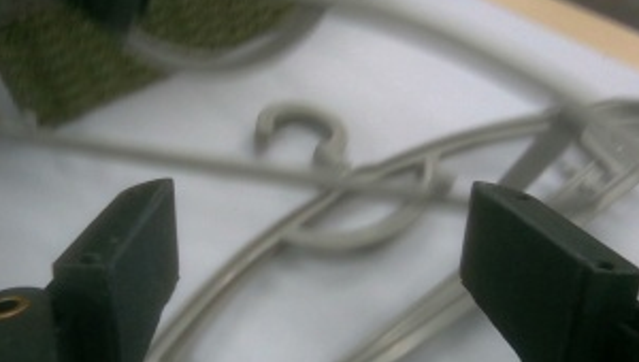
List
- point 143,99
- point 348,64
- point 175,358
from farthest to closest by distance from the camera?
point 348,64
point 143,99
point 175,358

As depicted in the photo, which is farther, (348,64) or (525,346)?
(348,64)

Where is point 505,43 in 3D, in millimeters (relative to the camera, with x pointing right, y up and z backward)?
(169, 126, -437)

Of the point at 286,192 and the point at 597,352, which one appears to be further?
the point at 286,192

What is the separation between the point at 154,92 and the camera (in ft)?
1.24

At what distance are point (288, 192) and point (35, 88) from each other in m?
0.20

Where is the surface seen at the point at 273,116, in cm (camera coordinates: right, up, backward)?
(-3.4, 4.7, -33.5)

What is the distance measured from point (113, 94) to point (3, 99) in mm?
101

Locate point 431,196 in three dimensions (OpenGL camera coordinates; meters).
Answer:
(0.072, -0.010, -0.311)

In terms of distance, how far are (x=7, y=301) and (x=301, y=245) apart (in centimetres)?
23.0

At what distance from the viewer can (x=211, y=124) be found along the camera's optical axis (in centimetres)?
35.6

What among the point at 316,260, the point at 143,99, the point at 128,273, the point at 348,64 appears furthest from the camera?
the point at 348,64

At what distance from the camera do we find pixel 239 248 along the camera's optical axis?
286 mm

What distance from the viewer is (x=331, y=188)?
0.30 meters

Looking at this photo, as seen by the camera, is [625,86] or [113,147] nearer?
[113,147]

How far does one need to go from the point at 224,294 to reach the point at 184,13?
0.23 metres

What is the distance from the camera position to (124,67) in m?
0.36

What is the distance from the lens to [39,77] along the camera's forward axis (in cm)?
31.6

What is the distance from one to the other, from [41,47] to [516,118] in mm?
346

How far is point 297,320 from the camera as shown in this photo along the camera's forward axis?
0.847 feet

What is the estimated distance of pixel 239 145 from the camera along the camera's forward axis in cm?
34.2

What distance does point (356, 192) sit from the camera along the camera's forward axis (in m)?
0.32

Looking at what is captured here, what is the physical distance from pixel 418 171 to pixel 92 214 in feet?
0.73
